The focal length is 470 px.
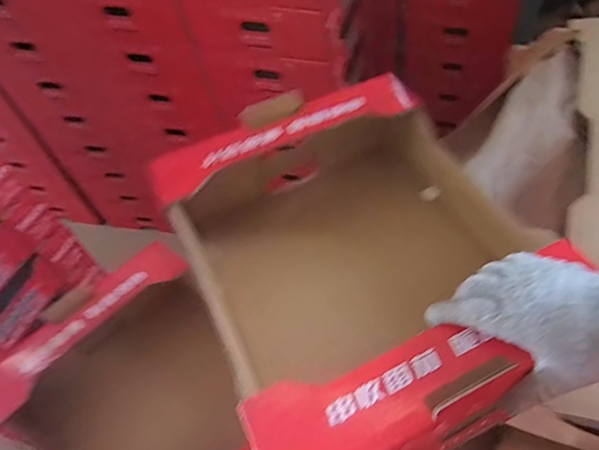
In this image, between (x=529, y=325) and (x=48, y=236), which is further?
(x=48, y=236)

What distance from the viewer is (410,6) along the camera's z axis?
127.5cm

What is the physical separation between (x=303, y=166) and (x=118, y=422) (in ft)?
1.619

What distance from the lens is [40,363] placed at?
2.124 ft

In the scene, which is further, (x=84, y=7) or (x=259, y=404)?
(x=84, y=7)

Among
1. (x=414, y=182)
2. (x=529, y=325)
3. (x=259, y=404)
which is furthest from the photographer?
(x=414, y=182)

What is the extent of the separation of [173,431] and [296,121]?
0.561 meters

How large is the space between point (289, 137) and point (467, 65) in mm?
1033

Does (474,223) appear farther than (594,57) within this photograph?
No

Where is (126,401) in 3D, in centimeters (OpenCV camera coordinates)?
(-26.9, 28.4, 77.8)

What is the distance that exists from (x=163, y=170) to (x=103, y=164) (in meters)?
0.175

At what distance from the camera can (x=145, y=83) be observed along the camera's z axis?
123.9 centimetres

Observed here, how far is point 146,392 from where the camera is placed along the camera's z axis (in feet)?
2.616

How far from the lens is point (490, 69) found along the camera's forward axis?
1.353 metres

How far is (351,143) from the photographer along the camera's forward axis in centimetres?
61.8

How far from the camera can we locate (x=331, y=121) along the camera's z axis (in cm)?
54.7

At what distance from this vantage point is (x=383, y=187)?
616mm

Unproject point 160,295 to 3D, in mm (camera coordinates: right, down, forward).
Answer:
(-223, 121, 825)

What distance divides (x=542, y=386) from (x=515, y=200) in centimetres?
54.0

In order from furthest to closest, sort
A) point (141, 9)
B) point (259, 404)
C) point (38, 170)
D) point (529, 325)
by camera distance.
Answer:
1. point (38, 170)
2. point (141, 9)
3. point (259, 404)
4. point (529, 325)

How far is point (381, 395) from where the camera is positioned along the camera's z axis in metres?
0.311

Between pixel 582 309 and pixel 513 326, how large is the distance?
45 mm

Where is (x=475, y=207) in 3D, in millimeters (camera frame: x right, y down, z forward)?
(191, -18, 490)
